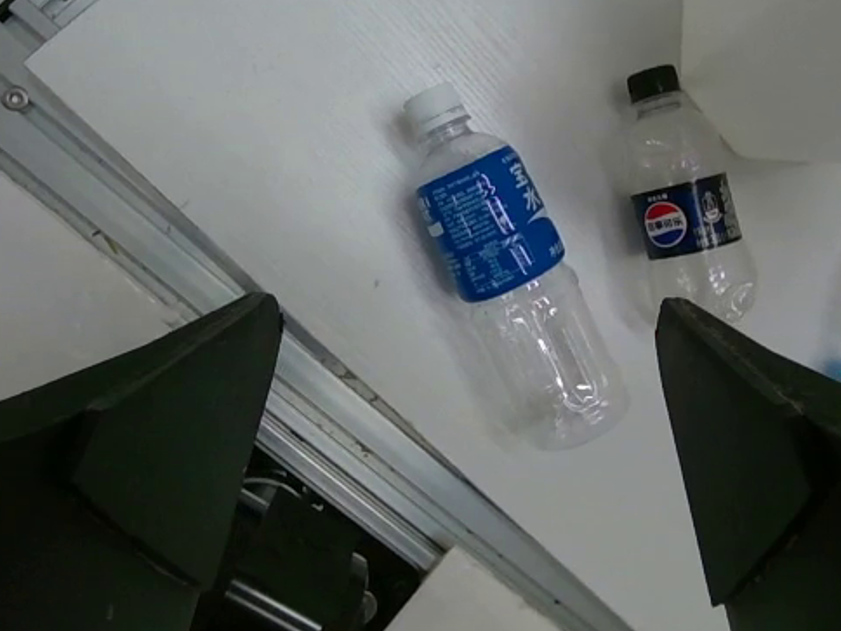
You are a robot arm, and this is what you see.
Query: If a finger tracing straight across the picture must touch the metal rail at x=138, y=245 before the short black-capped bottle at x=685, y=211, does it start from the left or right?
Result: Left
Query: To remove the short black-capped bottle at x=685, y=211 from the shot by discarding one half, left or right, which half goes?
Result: Right
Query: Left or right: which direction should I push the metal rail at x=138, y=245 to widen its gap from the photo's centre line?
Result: Left
